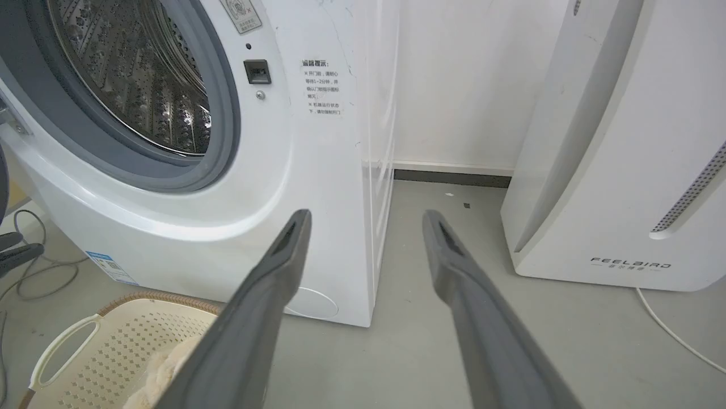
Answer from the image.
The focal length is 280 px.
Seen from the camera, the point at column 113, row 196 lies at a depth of 44.4 centimeters.
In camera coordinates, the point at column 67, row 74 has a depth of 39.2 centimeters.
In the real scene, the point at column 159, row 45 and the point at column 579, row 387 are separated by 94.4 centimeters, point to point.
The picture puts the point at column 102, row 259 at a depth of 56.4 centimeters.
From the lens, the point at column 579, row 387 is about 45.3 centimeters away.
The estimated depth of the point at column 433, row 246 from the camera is 9.5 centimeters.
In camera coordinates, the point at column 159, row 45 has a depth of 48.7 centimeters.
